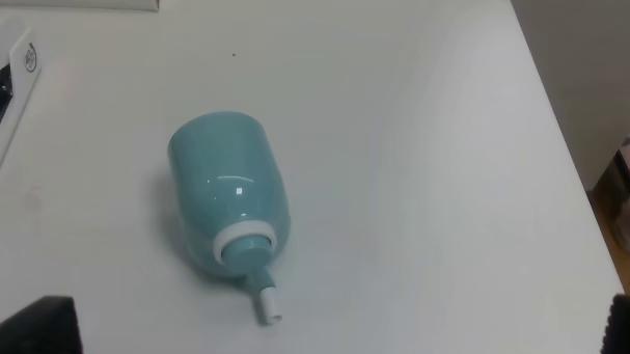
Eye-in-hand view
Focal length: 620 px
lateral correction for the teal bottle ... 5.8cm left
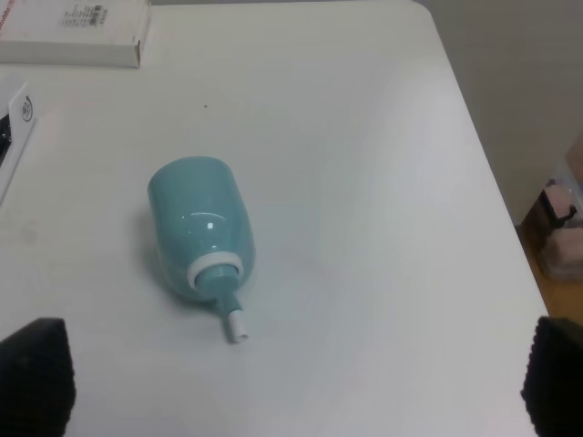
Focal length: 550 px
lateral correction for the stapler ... 23.5cm left
